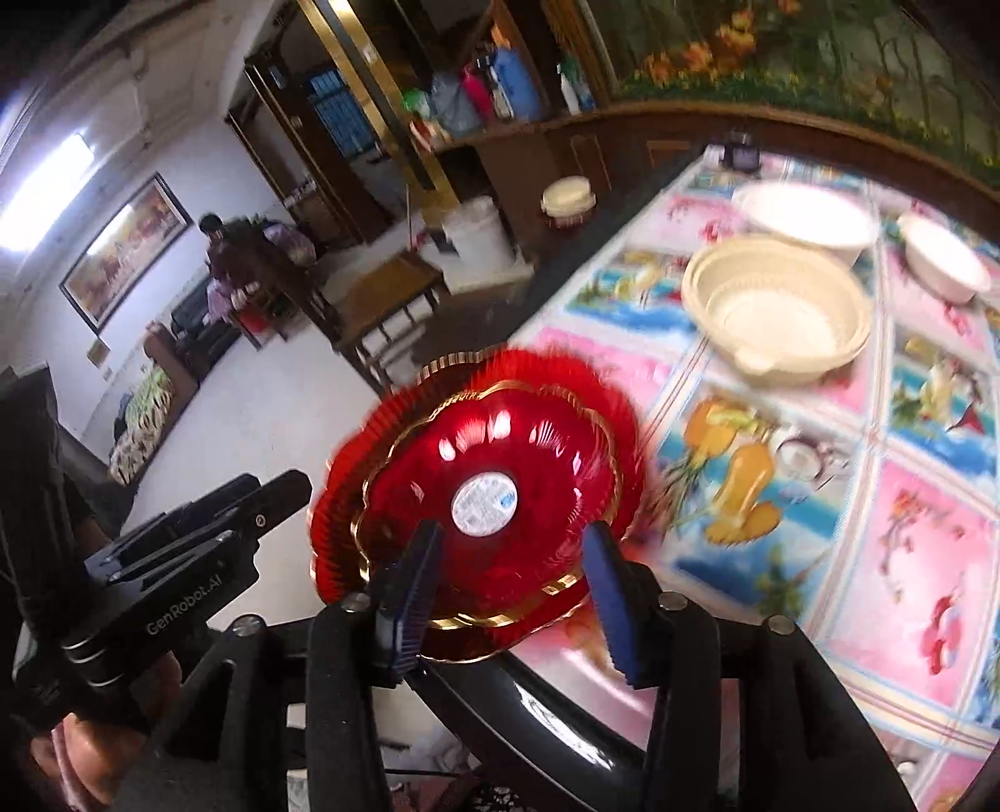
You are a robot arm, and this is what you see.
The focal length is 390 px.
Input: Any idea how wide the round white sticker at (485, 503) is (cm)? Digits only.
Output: 4.4
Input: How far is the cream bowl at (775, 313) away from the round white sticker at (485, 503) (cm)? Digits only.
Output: 27.2
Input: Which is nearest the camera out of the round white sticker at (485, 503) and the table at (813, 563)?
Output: table
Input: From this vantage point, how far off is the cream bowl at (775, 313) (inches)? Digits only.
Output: 9.8
